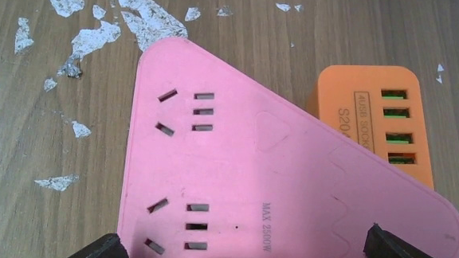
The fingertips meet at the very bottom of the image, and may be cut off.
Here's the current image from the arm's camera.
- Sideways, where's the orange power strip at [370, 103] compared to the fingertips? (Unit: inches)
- right by 2.3 inches
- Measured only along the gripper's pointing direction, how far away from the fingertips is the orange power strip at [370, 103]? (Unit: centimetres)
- 6.7 centimetres
